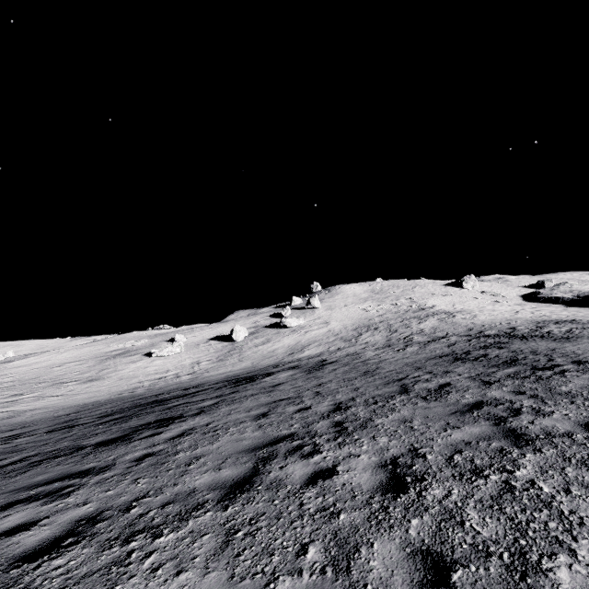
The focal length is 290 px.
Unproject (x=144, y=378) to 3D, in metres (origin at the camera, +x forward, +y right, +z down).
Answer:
(28.98, -14.72, 8.29)

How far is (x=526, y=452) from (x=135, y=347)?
48113mm

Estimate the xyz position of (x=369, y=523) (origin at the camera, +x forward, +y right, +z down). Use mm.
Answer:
(2959, 754, 2298)

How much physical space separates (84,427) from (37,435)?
1571 mm

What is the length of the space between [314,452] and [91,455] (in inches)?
220

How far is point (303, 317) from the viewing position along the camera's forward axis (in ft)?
157

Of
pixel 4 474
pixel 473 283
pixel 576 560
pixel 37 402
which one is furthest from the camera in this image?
pixel 473 283

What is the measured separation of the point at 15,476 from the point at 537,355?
1545cm

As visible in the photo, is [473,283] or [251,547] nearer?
[251,547]

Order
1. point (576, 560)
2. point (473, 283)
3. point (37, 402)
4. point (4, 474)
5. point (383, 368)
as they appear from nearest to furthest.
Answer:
point (576, 560), point (4, 474), point (383, 368), point (37, 402), point (473, 283)

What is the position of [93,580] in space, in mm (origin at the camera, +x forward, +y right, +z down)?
(2744, -1874, 2663)

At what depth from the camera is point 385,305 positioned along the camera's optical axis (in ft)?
168

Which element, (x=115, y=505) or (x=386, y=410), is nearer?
(x=115, y=505)

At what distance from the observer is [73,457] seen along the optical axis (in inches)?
274

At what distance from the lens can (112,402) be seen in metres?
18.0

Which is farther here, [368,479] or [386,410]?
[386,410]

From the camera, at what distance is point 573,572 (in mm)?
2100

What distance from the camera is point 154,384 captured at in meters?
27.0

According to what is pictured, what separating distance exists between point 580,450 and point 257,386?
1239cm

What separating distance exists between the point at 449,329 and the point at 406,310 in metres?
19.2

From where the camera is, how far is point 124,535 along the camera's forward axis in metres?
3.40

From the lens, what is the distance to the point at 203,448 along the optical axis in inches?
241

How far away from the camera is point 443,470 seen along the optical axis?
376 cm
